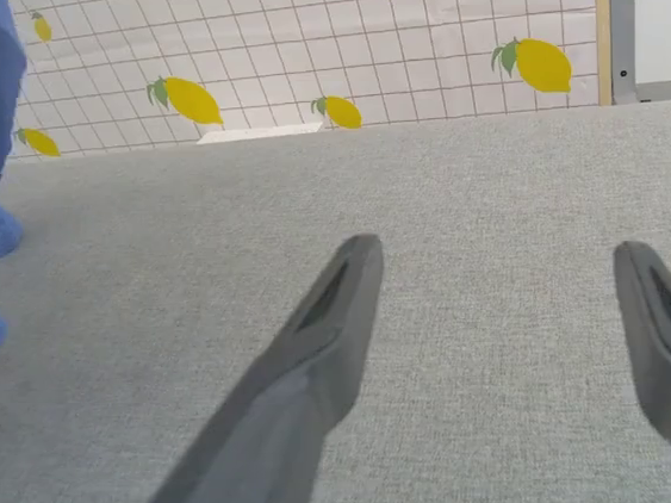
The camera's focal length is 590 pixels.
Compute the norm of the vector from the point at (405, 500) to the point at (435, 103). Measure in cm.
81.4 centimeters
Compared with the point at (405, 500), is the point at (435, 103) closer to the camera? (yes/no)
no
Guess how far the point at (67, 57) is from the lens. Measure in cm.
108.3 centimeters
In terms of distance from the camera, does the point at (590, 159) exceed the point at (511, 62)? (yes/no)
no
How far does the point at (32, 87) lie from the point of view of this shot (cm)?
114.5 centimeters
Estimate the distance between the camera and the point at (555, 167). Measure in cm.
31.2 centimeters
